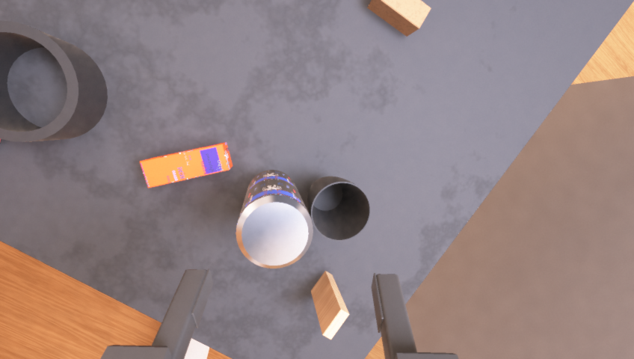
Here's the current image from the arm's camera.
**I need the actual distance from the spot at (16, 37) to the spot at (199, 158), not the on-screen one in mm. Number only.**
170

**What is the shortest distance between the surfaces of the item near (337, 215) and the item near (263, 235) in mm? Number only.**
5

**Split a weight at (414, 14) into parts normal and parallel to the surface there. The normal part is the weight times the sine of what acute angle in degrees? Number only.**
90

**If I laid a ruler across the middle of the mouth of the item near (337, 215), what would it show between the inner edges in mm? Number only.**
52

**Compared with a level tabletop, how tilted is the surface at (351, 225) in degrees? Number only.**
87

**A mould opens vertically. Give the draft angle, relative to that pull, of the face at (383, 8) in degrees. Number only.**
0

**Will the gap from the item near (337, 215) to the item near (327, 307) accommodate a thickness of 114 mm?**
nope

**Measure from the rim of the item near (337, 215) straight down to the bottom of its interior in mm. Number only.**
72

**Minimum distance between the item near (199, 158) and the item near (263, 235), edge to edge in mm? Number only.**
25

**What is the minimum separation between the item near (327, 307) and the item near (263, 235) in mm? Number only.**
85

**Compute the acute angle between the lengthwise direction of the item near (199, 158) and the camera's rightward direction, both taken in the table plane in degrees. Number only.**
12

